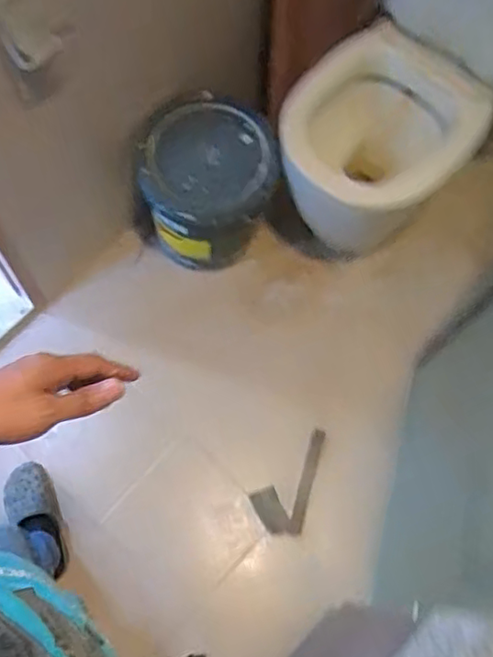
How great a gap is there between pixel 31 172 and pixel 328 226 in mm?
694

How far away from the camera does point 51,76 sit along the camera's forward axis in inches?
45.09

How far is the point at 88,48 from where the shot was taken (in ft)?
3.762

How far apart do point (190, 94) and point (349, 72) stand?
35.2 centimetres

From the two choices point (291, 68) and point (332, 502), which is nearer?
point (332, 502)

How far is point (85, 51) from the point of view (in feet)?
3.768

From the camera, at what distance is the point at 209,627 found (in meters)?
1.310

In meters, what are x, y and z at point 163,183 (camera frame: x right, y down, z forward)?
(-0.180, -0.306, 1.331)

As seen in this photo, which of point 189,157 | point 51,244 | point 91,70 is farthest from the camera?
point 51,244

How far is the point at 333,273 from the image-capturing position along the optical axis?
1660 millimetres

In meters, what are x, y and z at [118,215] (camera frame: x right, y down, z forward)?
(-0.330, -0.285, 1.576)

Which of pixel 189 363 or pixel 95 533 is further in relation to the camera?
pixel 189 363

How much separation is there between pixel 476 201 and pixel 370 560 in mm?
1029

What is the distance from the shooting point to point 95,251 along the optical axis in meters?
1.627

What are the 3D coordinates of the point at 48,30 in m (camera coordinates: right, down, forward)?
(-0.331, -0.487, 1.044)

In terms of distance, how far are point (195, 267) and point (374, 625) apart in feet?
3.050

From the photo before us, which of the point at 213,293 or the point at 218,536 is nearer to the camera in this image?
the point at 218,536

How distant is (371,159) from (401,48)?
0.245 metres

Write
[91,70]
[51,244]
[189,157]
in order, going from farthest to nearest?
[51,244] → [189,157] → [91,70]

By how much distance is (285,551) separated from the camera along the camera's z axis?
138.5 cm

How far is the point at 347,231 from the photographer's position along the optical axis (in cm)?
153.2

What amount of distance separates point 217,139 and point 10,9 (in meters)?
0.511

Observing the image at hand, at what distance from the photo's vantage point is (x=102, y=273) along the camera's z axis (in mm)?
1577
